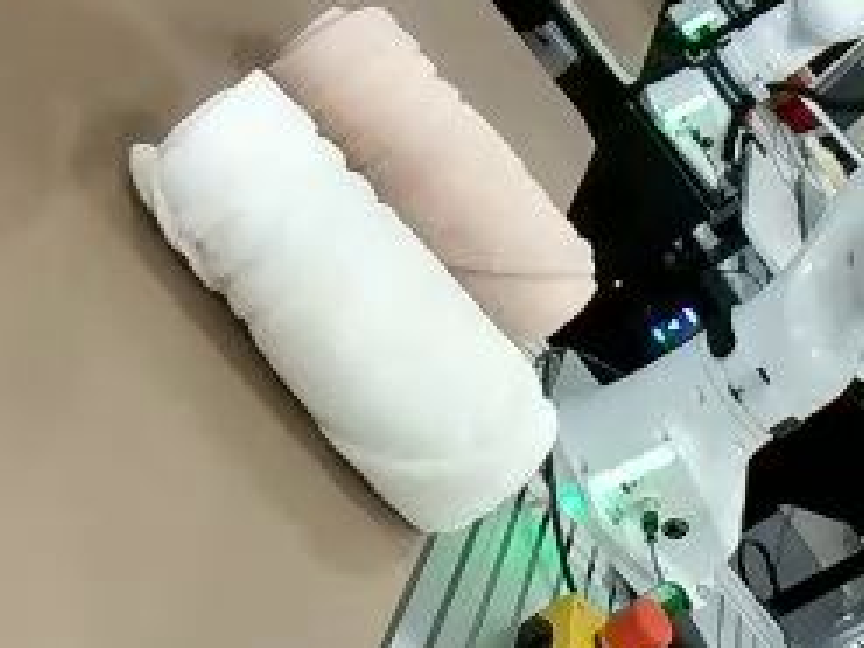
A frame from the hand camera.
The real-world distance between the cream-pink towel roll seen at [404, 127] and the white towel seen at [404, 373] is approximately 7.9 in.
A ruler laid along the white towel seen at [404, 373] would read about 7.9 in.
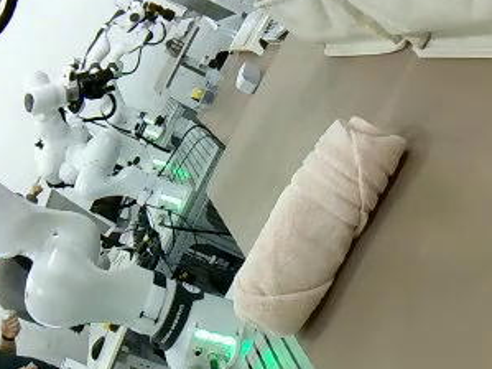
A ruler laid along the cream-pink towel roll seen at [321, 211] would read about 8.4 in.
